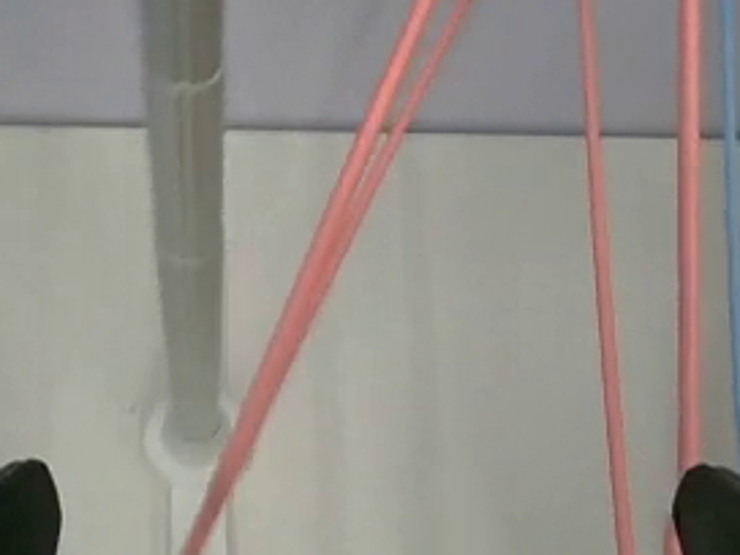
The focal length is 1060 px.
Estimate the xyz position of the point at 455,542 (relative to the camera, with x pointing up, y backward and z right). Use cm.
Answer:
(-14.6, -57.6, 4.7)

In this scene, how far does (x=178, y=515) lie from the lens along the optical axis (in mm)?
553

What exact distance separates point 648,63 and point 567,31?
0.07 metres

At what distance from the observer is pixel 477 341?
630 mm

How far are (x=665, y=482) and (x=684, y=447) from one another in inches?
0.98

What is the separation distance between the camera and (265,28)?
593 mm

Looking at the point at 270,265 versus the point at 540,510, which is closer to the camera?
the point at 540,510

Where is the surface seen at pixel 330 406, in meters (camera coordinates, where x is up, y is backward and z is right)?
(-0.075, -0.606, -0.022)

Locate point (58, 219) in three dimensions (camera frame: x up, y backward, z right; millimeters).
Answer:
(34, -643, -186)

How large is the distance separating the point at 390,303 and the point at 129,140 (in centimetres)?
19.4

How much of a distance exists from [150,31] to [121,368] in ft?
1.24

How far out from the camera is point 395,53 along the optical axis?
59.9cm

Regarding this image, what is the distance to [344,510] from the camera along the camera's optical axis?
580 mm

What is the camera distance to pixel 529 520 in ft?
1.92

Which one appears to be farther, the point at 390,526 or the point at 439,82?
the point at 439,82

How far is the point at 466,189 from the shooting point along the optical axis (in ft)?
2.21

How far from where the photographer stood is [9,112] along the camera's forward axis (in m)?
0.66

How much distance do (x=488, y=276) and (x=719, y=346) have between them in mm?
148

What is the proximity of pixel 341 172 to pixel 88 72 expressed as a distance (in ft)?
0.52

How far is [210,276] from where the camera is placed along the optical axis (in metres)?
0.38

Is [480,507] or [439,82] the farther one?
[439,82]
